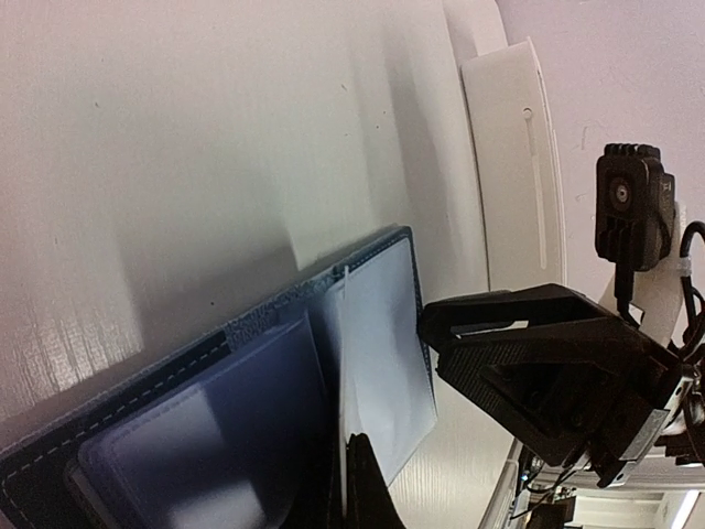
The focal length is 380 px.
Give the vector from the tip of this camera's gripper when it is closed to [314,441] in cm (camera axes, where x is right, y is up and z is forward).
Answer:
(-0.8, 0.0, 0.7)

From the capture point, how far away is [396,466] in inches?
5.53

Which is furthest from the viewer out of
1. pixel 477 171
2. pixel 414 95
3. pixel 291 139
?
pixel 477 171

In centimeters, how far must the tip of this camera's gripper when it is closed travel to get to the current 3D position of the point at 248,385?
3.3

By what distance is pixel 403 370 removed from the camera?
14.5cm

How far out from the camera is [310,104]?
0.369 feet

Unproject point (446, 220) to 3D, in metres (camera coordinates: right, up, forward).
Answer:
(0.060, 0.021, 0.211)

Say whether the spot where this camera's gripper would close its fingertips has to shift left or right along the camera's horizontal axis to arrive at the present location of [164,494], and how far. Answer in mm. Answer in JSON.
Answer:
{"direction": "left", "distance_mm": 36}

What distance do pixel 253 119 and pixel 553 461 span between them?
172mm

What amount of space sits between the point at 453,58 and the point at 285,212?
0.226m

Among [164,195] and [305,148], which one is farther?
[305,148]

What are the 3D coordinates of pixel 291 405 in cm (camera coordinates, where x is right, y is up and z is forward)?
(-1.3, -3.9, 9.4)

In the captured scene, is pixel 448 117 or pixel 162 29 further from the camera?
pixel 448 117

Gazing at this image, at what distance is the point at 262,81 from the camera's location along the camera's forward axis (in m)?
0.096

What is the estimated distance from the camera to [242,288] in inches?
3.55

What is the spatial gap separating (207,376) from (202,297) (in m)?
0.018

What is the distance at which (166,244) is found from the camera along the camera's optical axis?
7.3 centimetres

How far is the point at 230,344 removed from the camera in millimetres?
82

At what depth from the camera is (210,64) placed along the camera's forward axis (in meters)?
0.081

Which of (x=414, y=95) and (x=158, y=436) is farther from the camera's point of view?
(x=414, y=95)

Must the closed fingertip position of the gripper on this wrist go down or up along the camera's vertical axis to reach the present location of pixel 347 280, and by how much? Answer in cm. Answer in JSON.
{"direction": "up", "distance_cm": 4.6}

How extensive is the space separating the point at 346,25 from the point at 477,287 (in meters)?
0.201

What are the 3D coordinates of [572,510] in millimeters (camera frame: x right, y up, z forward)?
(1781, -1955, 2070)

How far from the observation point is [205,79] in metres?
0.080

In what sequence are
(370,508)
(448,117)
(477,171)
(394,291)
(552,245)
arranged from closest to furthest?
(370,508), (394,291), (448,117), (552,245), (477,171)

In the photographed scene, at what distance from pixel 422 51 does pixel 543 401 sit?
0.645 feet
